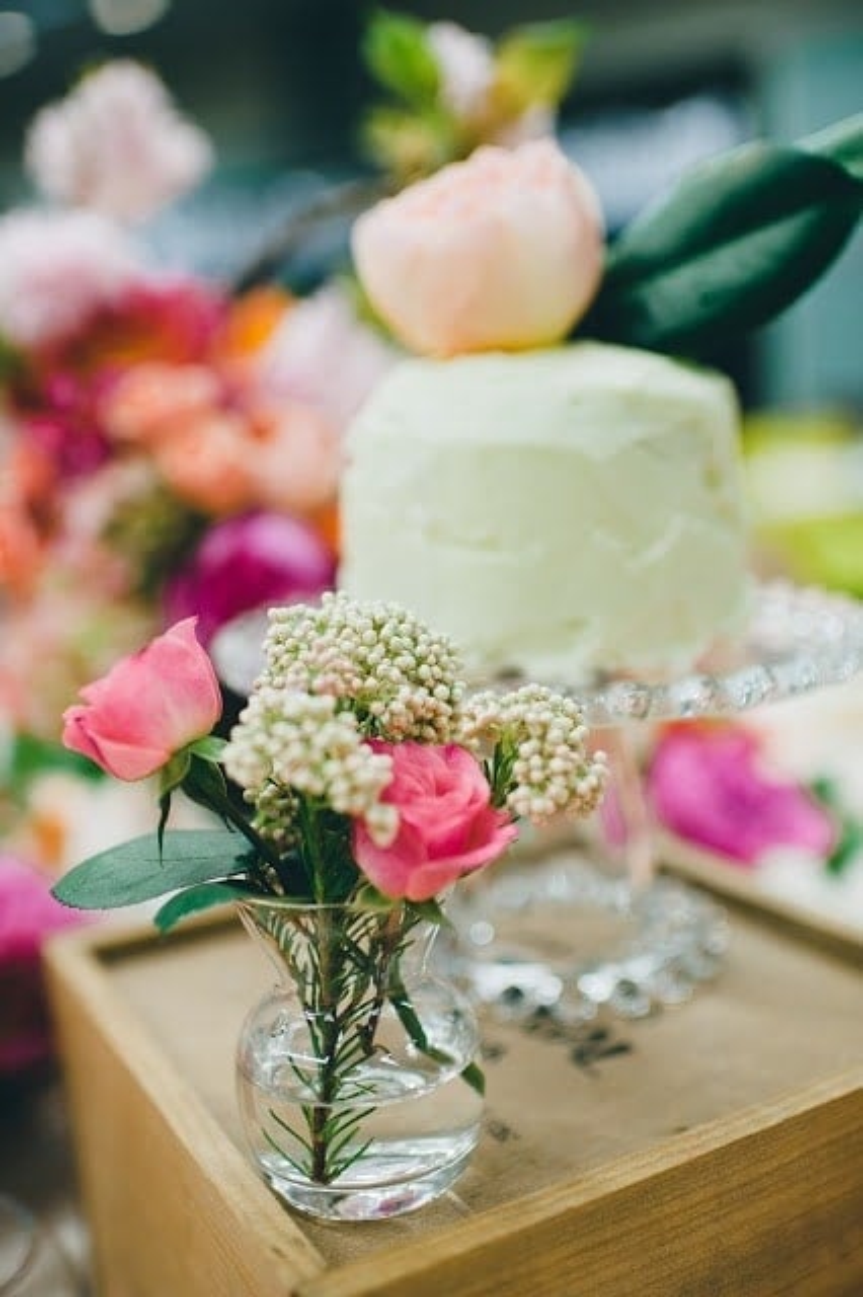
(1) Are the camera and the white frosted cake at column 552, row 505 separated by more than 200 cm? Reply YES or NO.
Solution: NO
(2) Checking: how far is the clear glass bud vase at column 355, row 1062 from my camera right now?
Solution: In this image, the depth of the clear glass bud vase at column 355, row 1062 is roughly 61.0 cm.
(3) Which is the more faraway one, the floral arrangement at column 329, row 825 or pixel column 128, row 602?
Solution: Comparing the floral arrangement at column 329, row 825 with pixel column 128, row 602, the object at greater depth is pixel column 128, row 602.
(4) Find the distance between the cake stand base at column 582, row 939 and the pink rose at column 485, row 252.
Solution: The pink rose at column 485, row 252 lies at a distance from the cake stand base at column 582, row 939 of about 28.6 cm.
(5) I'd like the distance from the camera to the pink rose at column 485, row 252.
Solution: Relative to the camera, the pink rose at column 485, row 252 sits at a depth of 75.4 cm.
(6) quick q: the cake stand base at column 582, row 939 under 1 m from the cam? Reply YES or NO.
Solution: YES
